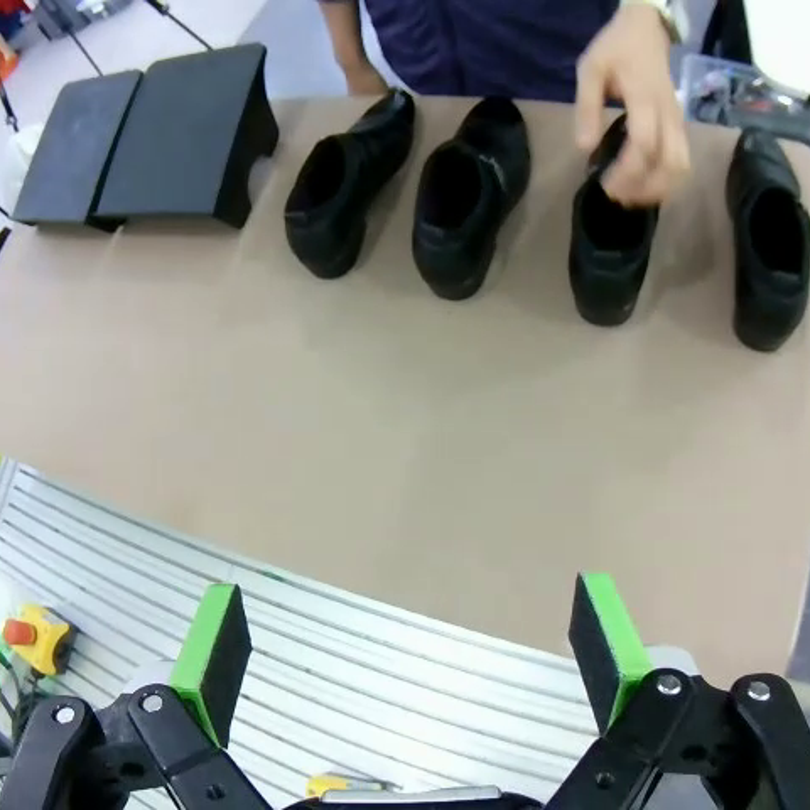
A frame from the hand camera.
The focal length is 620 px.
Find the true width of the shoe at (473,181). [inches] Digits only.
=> 3.5
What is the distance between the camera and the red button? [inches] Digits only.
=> 26.8
